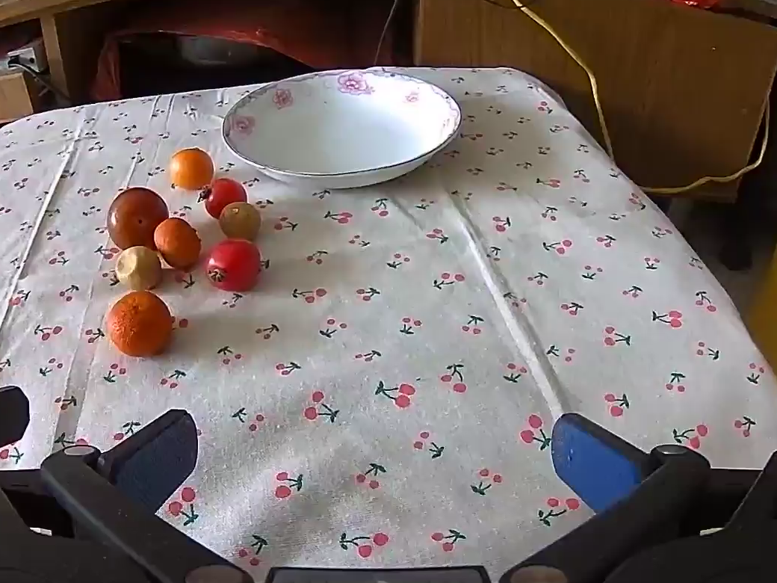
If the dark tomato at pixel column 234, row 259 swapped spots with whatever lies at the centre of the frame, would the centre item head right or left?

left

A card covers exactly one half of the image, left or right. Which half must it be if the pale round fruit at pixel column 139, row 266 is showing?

right

